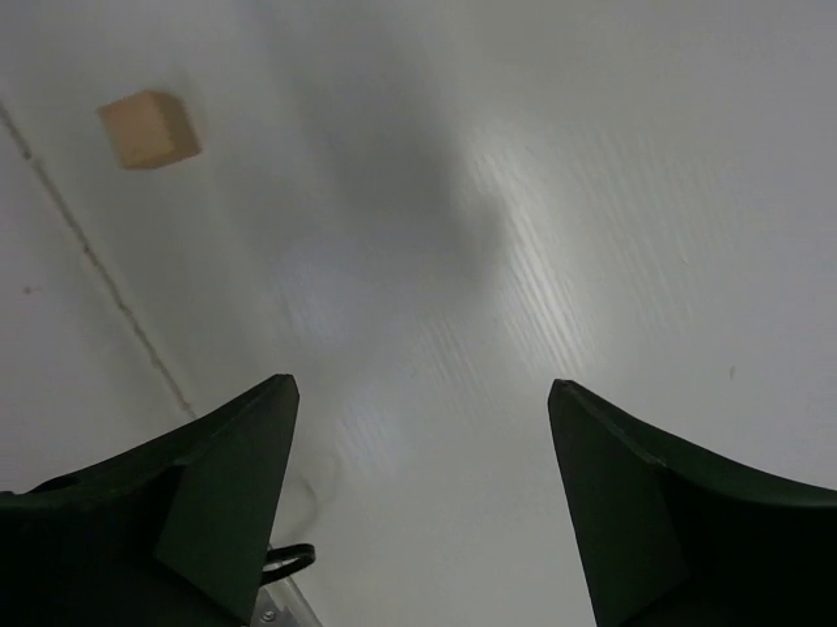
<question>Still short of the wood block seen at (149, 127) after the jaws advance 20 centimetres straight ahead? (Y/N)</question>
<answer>N</answer>
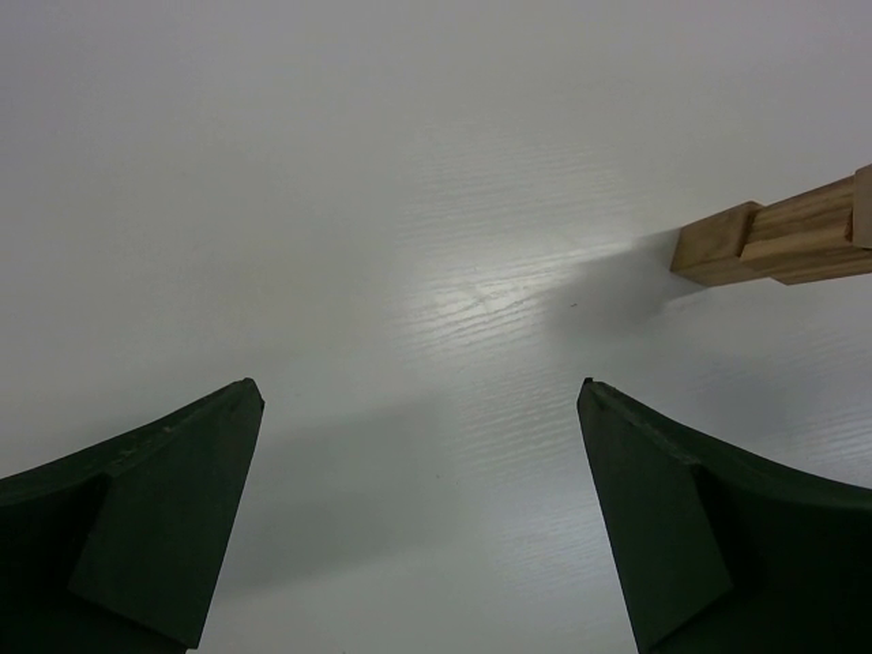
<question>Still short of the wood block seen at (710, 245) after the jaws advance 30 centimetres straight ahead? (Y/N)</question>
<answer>N</answer>
